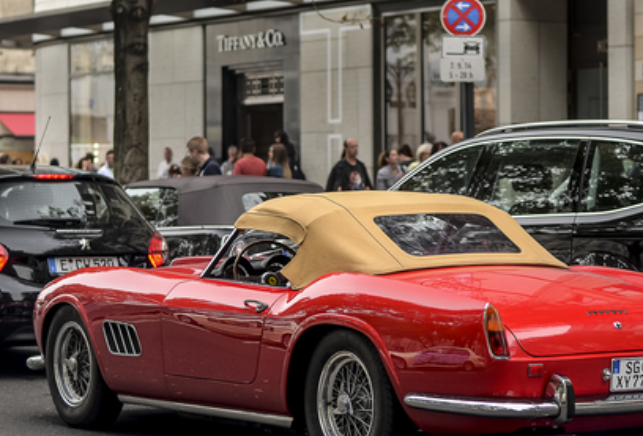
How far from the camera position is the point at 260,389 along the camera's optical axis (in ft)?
21.9

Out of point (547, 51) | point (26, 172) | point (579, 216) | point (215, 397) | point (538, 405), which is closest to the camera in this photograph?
point (538, 405)

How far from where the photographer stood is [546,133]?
9.48m

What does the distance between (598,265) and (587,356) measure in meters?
3.14

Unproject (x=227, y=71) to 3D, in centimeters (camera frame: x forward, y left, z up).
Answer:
(3068, 203, 318)

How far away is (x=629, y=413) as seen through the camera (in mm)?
5876

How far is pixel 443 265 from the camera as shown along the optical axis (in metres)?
6.51

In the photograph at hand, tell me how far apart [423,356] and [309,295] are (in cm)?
81

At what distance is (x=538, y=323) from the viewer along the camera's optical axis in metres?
5.80

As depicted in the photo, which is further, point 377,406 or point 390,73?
point 390,73

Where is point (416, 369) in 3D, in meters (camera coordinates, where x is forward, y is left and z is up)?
(5.88, -0.40, -0.63)

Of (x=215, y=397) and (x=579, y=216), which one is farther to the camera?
(x=579, y=216)

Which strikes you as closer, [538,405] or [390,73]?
[538,405]

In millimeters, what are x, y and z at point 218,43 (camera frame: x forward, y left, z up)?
(30619, 2232, 3784)

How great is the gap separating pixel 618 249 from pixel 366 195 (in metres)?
2.31

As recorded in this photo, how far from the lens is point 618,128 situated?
912 centimetres

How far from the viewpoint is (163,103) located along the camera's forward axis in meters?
32.4

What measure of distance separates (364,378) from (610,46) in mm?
16955

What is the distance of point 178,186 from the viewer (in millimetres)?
13227

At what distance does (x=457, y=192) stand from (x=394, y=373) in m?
4.13

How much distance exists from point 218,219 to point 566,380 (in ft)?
24.2

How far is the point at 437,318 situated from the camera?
230 inches

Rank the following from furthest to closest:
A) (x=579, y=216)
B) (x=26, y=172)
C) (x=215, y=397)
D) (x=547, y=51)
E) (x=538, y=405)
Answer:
(x=547, y=51) → (x=26, y=172) → (x=579, y=216) → (x=215, y=397) → (x=538, y=405)
